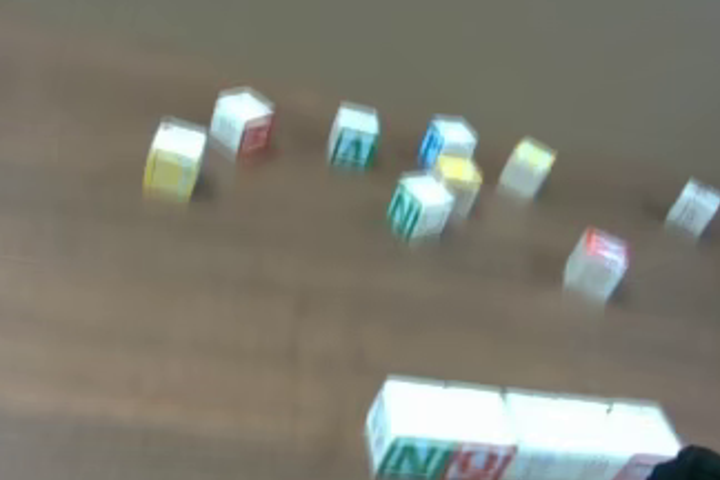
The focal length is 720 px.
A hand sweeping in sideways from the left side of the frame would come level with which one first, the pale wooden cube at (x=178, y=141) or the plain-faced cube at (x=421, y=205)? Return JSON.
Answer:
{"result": "the pale wooden cube"}
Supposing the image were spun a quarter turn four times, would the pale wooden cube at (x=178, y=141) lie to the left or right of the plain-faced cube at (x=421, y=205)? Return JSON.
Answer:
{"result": "left"}
